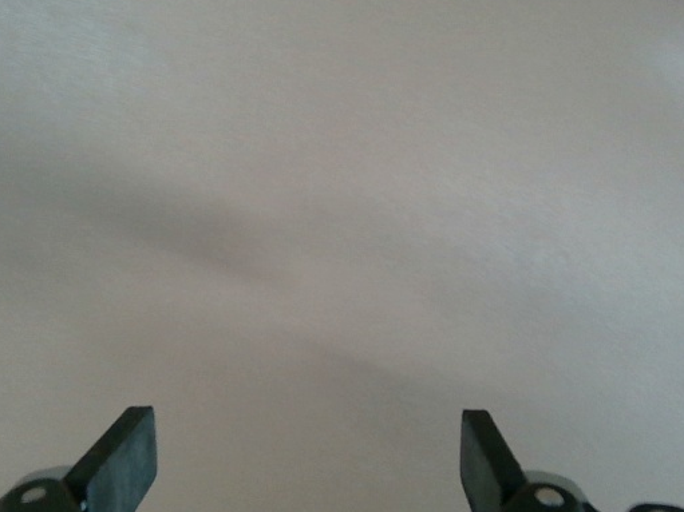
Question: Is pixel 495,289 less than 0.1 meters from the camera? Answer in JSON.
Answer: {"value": false}

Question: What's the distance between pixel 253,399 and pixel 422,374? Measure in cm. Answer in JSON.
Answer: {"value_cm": 9.7}

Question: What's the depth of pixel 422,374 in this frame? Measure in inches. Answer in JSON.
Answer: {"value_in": 11.9}

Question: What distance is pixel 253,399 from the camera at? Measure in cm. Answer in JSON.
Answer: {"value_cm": 29.4}

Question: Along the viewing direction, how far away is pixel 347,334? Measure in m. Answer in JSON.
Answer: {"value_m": 0.292}

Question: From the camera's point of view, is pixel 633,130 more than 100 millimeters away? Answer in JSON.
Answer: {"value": true}

